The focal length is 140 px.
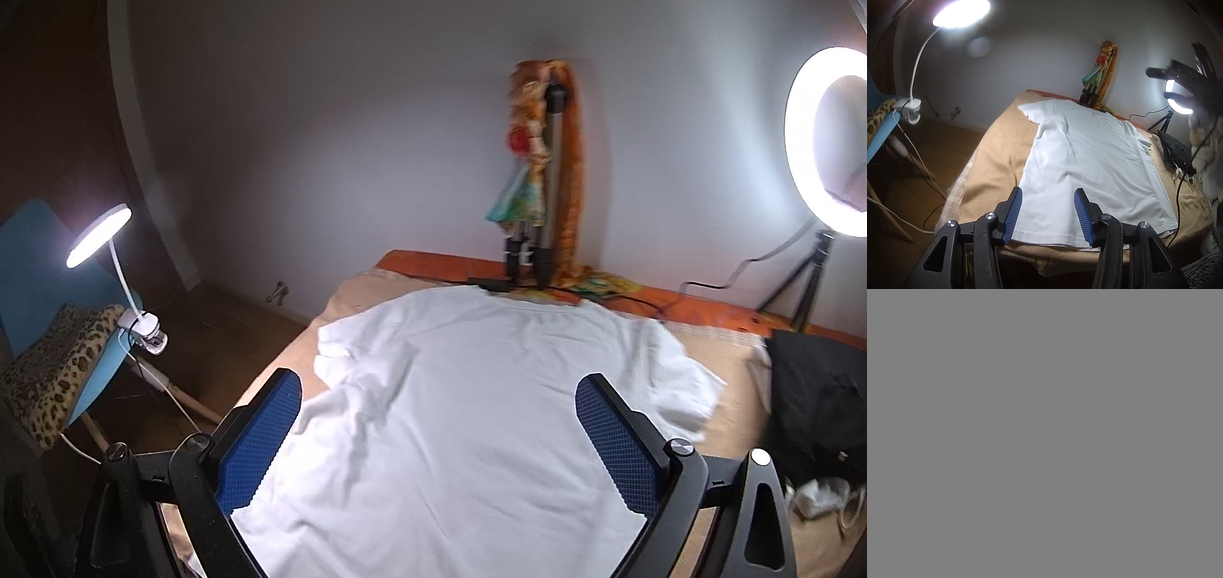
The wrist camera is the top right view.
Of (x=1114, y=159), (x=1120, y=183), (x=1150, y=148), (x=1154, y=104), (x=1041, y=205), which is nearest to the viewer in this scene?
(x=1041, y=205)

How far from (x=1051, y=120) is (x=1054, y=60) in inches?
14.10

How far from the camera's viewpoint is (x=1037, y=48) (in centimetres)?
47.8

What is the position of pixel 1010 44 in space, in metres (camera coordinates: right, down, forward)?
(-0.167, -0.503, 0.469)

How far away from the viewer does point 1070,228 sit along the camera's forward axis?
0.578 feet

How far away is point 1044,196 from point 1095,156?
17.4cm

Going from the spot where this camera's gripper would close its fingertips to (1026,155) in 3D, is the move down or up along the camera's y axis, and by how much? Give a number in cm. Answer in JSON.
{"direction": "up", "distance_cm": 3.0}

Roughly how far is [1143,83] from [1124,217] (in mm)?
641

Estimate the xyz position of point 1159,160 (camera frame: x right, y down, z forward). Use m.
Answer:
(0.450, 0.031, 0.408)

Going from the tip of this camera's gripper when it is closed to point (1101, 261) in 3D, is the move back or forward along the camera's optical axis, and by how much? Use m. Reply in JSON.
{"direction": "back", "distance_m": 0.087}

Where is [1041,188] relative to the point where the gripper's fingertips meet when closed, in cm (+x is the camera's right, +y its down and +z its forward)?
(-0.8, 2.5, 9.6)

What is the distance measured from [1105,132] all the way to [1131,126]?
17.9 cm

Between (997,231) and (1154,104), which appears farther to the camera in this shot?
(1154,104)

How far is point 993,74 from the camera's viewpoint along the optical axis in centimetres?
58.1

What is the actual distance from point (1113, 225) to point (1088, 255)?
141 millimetres

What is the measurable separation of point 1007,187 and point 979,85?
664 millimetres

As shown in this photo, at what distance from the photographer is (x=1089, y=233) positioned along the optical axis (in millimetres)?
69

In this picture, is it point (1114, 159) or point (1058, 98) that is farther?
point (1058, 98)

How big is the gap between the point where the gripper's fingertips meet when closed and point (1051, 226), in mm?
84

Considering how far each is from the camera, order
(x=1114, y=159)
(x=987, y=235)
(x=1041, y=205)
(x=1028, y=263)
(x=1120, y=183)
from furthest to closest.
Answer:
(x=1114, y=159)
(x=1120, y=183)
(x=1041, y=205)
(x=1028, y=263)
(x=987, y=235)

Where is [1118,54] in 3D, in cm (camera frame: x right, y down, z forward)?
(32.7, -44.4, 43.5)

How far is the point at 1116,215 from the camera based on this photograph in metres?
0.211

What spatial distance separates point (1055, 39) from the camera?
1.456 feet

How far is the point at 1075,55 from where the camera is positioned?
479 mm

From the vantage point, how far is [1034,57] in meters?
0.510

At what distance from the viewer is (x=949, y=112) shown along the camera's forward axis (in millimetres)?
758
